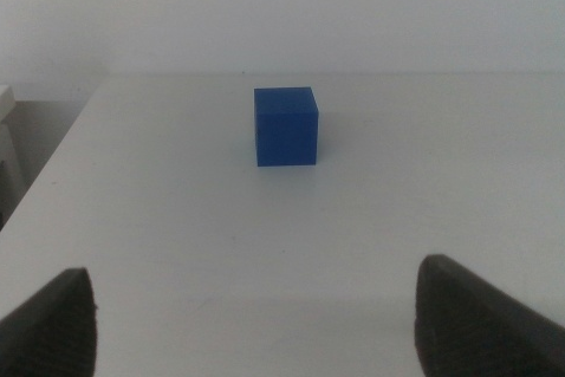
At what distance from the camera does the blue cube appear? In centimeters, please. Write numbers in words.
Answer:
Forty-four centimetres
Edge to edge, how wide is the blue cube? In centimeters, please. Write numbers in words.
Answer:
Five centimetres
